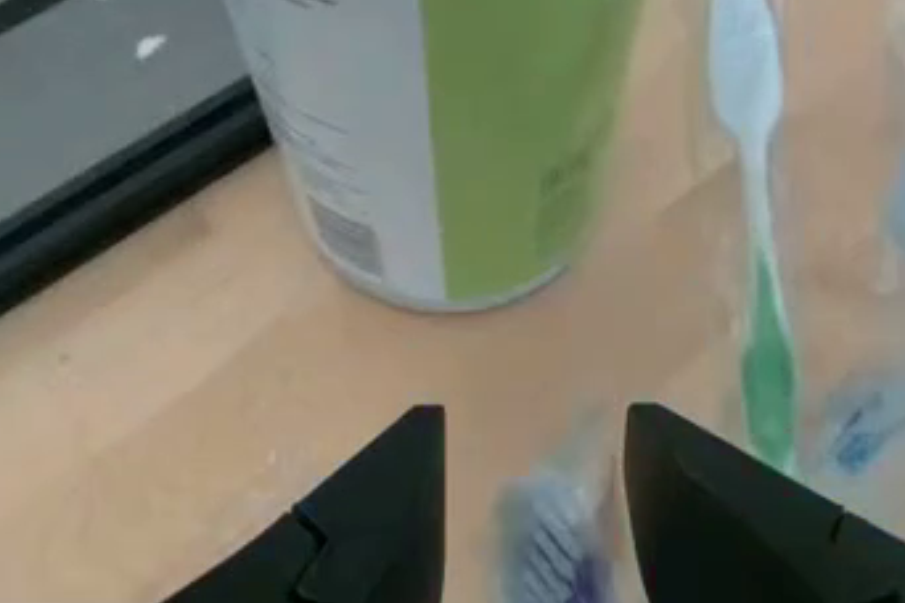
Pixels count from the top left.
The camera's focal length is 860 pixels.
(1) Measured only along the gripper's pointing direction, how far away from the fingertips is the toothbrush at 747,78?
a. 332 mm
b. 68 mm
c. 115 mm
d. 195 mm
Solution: b
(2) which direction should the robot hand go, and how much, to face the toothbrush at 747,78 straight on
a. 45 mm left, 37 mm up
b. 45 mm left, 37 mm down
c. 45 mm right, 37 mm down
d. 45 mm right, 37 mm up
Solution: d
